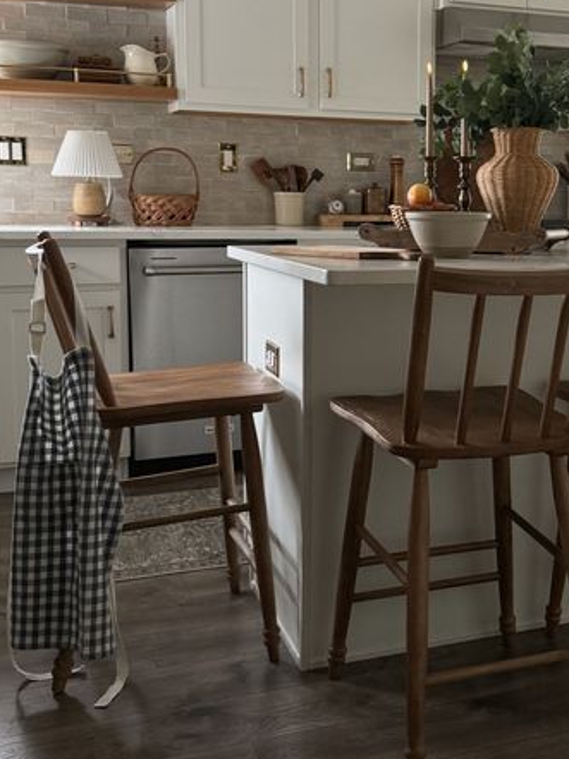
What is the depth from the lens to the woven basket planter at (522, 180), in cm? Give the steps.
Opposite edges: (518, 128), (518, 233)
Physical size across the view ≈ 26.7 cm
Apparent size = 233 - 128 = 105 px
Focal length ≈ 960 px
Distance = focal length × physical size / apparent size = 960 × 26.7 / 105 = 244.1 cm
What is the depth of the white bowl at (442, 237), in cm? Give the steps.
Opposite edges: (407, 222), (489, 222)
Physical size across the view ≈ 18.3 cm
Apparent size = 489 - 407 = 82 px
Distance = focal length × physical size / apparent size = 960 × 18.3 / 82 = 214.2 cm
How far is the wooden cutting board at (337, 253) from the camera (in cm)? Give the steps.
Opposite edges: (272, 251), (417, 255)
Physical size across the view ≈ 36.1 cm
Apparent size = √((417 - 272)² + (255 - 251)²) = 145 px
Distance = focal length × physical size / apparent size = 960 × 36.1 / 145 = 239.0 cm
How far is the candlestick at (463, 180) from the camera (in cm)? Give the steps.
Opposite edges: (464, 155), (463, 211)
Physical size across the view ≈ 14.3 cm
Apparent size = √((464 - 463)² + (211 - 155)²) = 56 px
Distance = focal length × physical size / apparent size = 960 × 14.3 / 56 = 245.1 cm
